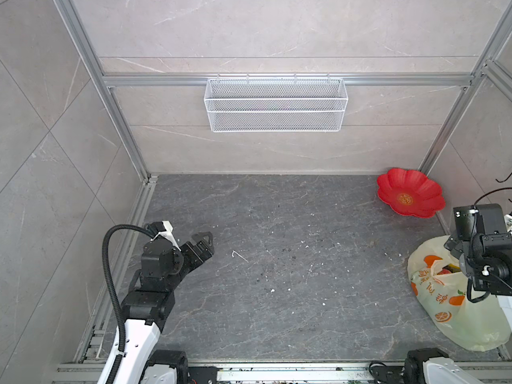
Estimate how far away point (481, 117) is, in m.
0.942
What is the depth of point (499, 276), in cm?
40.6
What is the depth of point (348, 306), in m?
0.882
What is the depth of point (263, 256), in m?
0.989
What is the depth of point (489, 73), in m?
0.874
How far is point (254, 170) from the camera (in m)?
1.255
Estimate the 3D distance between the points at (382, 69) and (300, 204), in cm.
53.6
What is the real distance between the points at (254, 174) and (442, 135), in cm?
74.0
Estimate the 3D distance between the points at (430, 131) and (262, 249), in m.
0.777
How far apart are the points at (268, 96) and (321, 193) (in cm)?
42.8
